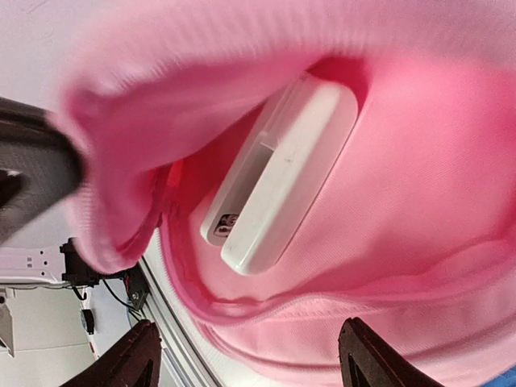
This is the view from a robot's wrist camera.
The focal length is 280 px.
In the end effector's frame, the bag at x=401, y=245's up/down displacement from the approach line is 0.5 centimetres up.
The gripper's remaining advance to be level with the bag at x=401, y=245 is 4.4 centimetres.
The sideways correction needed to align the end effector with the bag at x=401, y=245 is 7.7 centimetres right.
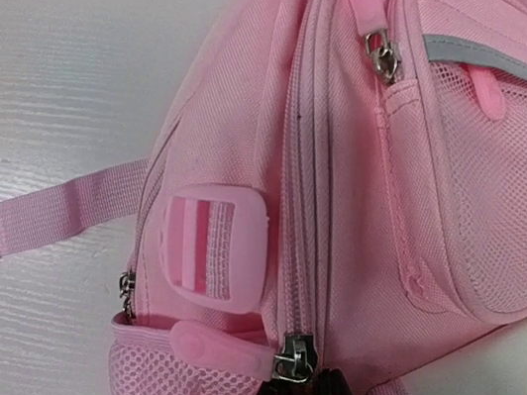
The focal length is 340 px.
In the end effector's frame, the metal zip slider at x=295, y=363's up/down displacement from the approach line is 1.8 centimetres up.
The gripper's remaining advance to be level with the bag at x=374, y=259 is 1.9 centimetres.
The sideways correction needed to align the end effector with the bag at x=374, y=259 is 1.7 centimetres right.
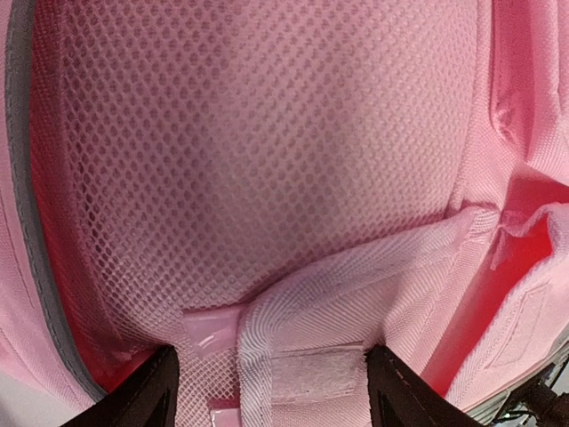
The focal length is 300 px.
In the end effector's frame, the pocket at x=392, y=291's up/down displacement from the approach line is 2.9 centimetres up.
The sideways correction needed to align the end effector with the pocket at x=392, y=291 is 3.4 centimetres right.
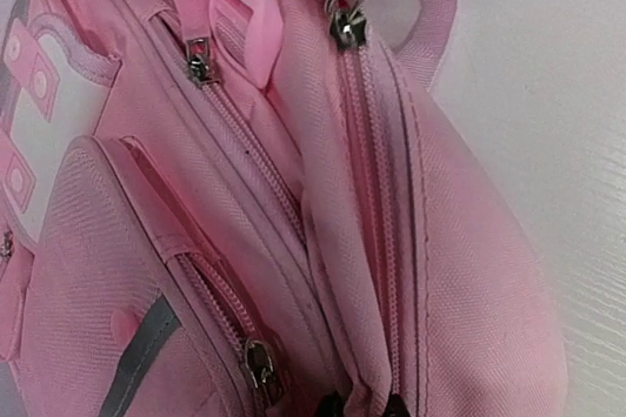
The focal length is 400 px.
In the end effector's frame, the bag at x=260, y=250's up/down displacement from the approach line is 3.5 centimetres up.
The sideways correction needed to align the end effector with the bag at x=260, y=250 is 2.7 centimetres left.
